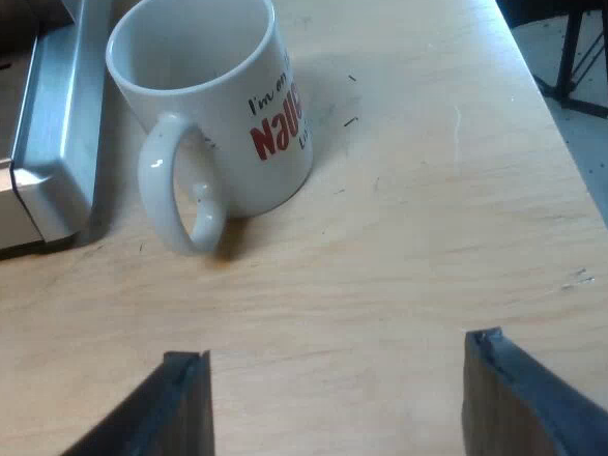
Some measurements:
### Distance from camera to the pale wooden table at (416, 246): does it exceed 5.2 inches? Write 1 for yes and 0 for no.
1

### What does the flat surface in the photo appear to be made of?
Pale wood

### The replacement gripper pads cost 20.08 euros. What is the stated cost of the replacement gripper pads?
The stated cost of the replacement gripper pads is 20.08 euros.

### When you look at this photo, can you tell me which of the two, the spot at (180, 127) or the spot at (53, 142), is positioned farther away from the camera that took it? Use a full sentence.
In terms of distance to the camera, between the spot at (180, 127) and the spot at (53, 142) the larger belongs to the spot at (53, 142).

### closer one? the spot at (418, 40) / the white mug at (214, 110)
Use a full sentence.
Between the spot at (418, 40) and the white mug at (214, 110), the one closer to the camera is the white mug at (214, 110).

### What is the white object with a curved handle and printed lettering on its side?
A mug

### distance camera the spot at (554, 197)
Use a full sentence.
The spot at (554, 197) lies at roughly 12.6 inches from the camera.

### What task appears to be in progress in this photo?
The gripper appears to be approaching a white mug, possibly to pick it up.

